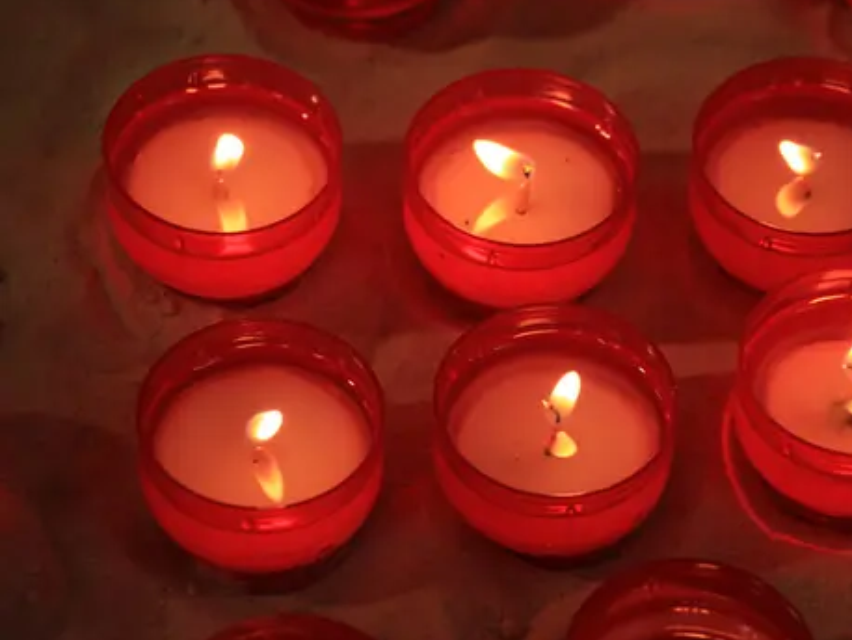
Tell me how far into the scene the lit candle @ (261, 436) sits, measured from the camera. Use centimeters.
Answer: 66.2cm.
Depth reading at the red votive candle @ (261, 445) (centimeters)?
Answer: 66.1cm.
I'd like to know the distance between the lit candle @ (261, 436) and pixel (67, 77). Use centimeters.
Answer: 13.6cm.
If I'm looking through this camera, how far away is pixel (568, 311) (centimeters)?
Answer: 67.8cm.
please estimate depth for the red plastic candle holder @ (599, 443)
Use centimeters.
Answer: 66.9cm.
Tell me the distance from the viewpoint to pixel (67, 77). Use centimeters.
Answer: 73.8cm.
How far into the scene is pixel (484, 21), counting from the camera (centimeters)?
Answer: 76.2cm.
